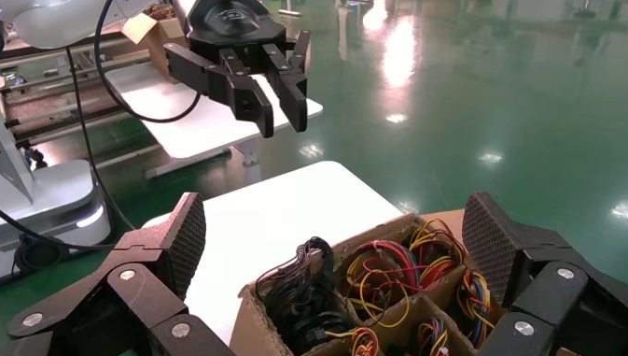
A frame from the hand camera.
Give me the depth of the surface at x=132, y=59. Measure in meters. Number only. 2.39
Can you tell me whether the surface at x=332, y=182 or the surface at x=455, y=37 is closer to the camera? surface at x=332, y=182
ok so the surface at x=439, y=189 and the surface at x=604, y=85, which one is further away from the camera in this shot surface at x=604, y=85
